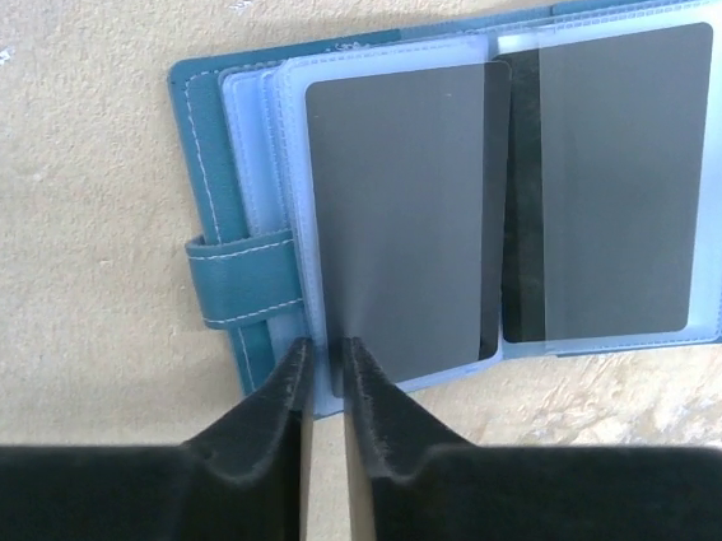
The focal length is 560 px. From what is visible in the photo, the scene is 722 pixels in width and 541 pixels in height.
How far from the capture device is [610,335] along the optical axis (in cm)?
16.6

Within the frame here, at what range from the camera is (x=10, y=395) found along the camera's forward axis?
0.441ft

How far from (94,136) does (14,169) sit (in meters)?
0.019

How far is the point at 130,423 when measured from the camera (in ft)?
0.485

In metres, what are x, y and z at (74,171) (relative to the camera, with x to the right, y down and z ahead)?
(-0.067, -0.023, 0.126)

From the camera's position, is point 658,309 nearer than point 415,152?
No

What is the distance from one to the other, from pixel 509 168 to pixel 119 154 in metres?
0.099

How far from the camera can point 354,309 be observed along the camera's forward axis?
5.88 inches

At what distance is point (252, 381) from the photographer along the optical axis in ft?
0.492

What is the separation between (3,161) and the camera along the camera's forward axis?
0.120m

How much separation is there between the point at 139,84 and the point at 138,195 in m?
0.026

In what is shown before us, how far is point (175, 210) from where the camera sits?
13.7 centimetres

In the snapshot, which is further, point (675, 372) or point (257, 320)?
point (675, 372)

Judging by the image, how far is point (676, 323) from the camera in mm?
165

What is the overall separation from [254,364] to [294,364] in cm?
3.2

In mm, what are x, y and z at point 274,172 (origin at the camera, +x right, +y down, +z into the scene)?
(-21, -24, 136)

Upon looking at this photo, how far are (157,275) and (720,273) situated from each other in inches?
6.16

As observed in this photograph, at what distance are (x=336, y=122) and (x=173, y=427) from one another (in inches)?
3.72

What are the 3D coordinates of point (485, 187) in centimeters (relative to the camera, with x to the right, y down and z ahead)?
(3.3, -2.2, 14.9)

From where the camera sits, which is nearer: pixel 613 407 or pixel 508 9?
pixel 508 9

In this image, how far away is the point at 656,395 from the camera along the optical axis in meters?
0.219

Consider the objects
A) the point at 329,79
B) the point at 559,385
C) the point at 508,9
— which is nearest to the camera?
the point at 329,79

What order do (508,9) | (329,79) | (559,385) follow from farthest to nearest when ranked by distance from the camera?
(559,385), (508,9), (329,79)
